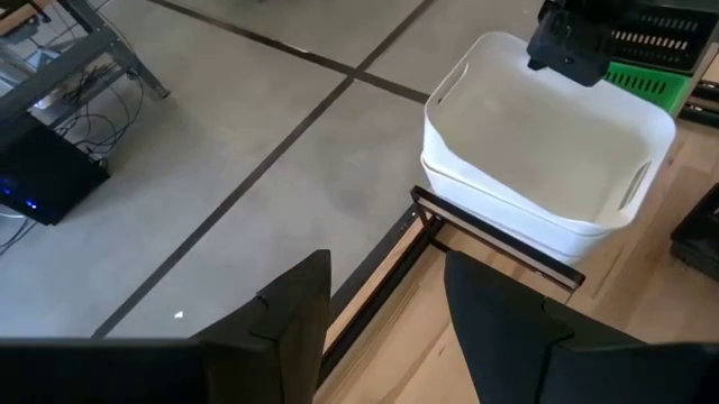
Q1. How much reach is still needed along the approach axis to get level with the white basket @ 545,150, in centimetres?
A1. 32.1

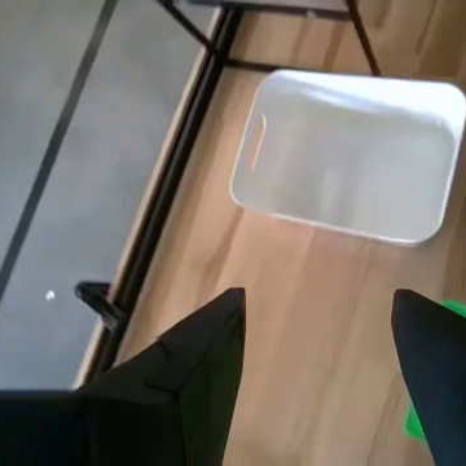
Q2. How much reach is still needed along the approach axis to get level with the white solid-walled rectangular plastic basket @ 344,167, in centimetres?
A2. 35.3

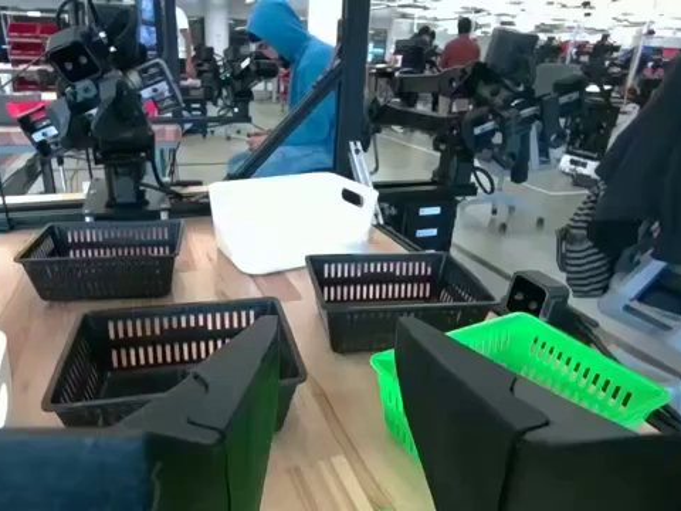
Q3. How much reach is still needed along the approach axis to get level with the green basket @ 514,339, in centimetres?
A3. 22.1

